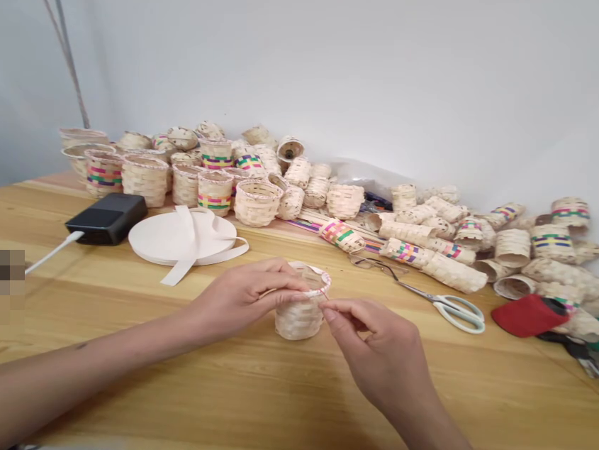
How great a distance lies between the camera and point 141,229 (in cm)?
38.2

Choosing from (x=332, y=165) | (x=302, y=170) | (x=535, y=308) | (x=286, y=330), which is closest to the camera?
(x=286, y=330)

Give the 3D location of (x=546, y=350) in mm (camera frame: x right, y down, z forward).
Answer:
(421, 284, 340)

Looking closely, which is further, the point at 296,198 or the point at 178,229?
the point at 296,198

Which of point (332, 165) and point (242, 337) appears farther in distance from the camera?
point (332, 165)

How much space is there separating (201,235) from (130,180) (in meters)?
0.190

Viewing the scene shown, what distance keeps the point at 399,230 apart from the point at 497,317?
27.7 cm

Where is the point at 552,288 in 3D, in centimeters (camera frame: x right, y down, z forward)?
(47.6, 15.8, 38.4)

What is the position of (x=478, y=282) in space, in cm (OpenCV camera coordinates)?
(34.8, 14.8, 40.6)

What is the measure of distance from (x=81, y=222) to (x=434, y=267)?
0.608m

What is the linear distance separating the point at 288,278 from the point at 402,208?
20.44 inches

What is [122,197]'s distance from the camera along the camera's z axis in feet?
1.392

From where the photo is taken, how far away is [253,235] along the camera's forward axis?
1.570ft

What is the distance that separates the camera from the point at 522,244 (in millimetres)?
459

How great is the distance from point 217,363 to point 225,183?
1.215 ft

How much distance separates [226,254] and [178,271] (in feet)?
0.259

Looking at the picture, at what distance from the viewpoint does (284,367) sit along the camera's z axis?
0.800ft

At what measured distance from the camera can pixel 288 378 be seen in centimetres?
23.4

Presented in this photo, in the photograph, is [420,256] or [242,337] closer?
[242,337]

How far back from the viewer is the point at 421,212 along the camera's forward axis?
1.770ft

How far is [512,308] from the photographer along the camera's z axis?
359 millimetres

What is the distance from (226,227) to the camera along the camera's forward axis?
0.433 metres

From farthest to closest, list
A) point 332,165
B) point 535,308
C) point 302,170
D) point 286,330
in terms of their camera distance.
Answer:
point 332,165 > point 302,170 > point 535,308 > point 286,330
